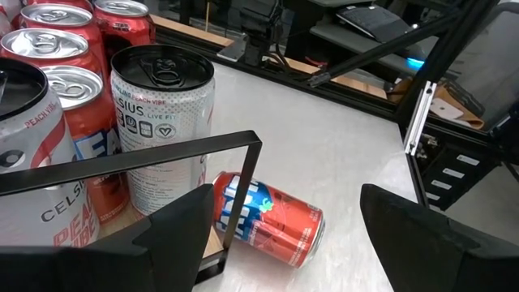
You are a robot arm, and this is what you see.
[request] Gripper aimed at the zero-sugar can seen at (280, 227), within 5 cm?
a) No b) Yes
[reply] a)
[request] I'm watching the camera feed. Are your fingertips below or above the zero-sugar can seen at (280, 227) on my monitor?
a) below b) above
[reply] b)
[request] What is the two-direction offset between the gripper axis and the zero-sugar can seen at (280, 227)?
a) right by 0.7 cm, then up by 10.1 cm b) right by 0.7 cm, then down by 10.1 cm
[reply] b)
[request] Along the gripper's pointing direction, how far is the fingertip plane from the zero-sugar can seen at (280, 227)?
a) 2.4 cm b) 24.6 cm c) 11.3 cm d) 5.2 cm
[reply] c)
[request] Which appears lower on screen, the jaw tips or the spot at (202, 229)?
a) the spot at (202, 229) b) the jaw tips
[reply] a)
